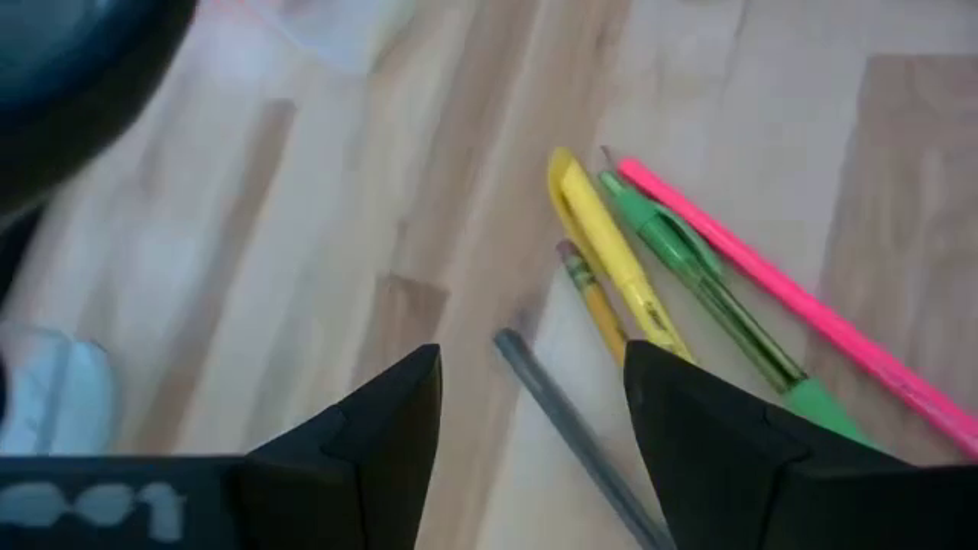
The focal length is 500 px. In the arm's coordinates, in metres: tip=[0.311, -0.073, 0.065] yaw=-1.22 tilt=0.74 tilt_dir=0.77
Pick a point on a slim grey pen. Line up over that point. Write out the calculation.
Slim grey pen: pixel (514, 342)
Going straight down, the gripper lands at: (596, 395)
Error right in the image ≈ -0.030 m
Error up in the image ≈ 0.022 m
Image right, in the arm's axes = (cos(yaw), sin(yaw)) = (cos(-1.22), sin(-1.22)) = (0.344, -0.939)
Image up, in the arm's axes = (-sin(yaw), cos(yaw)) = (0.939, 0.344)
Move = error right · image right + error up · image up = -0.030 · (0.344, -0.939) + 0.022 · (0.939, 0.344) = (0.010, 0.036) m
Goal = tip + move = (0.311, -0.073) + (0.010, 0.036) = (0.321, -0.037) m
Length of the move = √(0.010² + 0.036²) = 0.037 m
Already lined up (within 0.02 m)? 0.037 ≥ 0.02, so no
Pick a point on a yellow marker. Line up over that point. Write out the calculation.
Yellow marker: pixel (589, 226)
Going straight down, the gripper lands at: (596, 395)
Error right in the image ≈ 0.004 m
Error up in the image ≈ 0.060 m
Image right, in the arm's axes = (cos(yaw), sin(yaw)) = (cos(-1.22), sin(-1.22)) = (0.344, -0.939)
Image up, in the arm's axes = (-sin(yaw), cos(yaw)) = (0.939, 0.344)
Move = error right · image right + error up · image up = 0.004 · (0.344, -0.939) + 0.060 · (0.939, 0.344) = (0.058, 0.017) m
Goal = tip + move = (0.311, -0.073) + (0.058, 0.017) = (0.369, -0.056) m
Length of the move = √(0.058² + 0.017²) = 0.060 m
Already lined up (within 0.02 m)? 0.060 ≥ 0.02, so no
